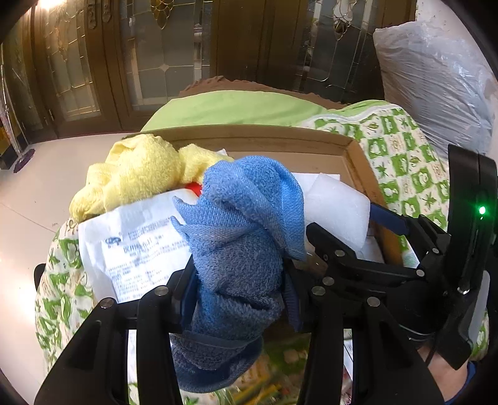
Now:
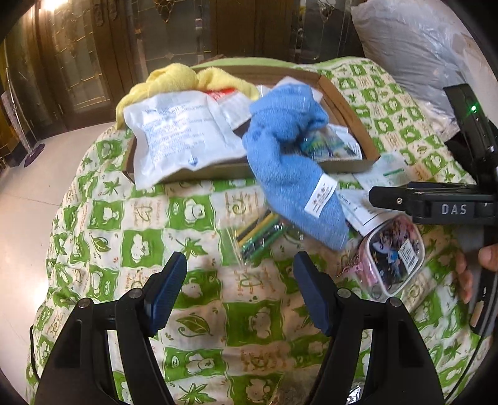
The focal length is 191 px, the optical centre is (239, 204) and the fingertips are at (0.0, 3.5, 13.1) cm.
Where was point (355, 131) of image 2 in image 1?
[381, 229]
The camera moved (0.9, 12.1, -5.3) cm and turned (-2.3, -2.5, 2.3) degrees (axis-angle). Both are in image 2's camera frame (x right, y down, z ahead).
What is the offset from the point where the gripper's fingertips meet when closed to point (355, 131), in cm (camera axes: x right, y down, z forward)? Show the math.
Match in image 1: (381, 229)
Lens distortion: too large to triangulate
Estimated depth: about 20.6 cm
Right of the camera: about 15.5 cm
Down from the camera: about -9.7 cm
Offset = (right, down, depth) - fingertips = (15.5, -9.7, 20.6) - (0.0, 3.5, 13.1) = (15.5, -13.2, 7.5) cm
If I closed now, would that point be between the fingertips? no
